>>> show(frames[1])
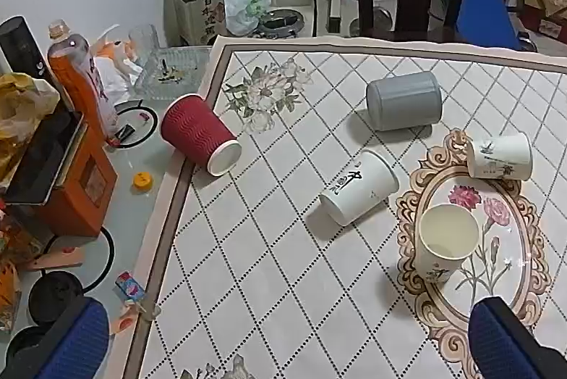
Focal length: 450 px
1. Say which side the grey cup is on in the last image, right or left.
right
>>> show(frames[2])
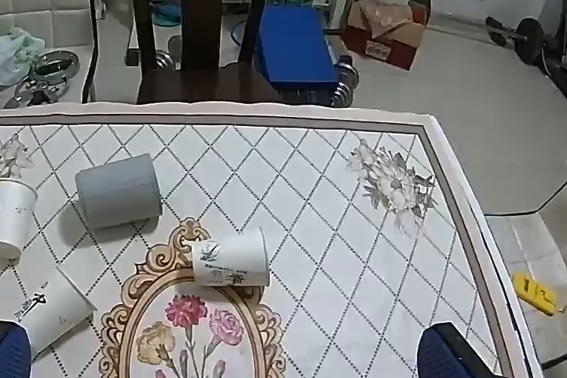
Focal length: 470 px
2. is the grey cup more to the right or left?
left
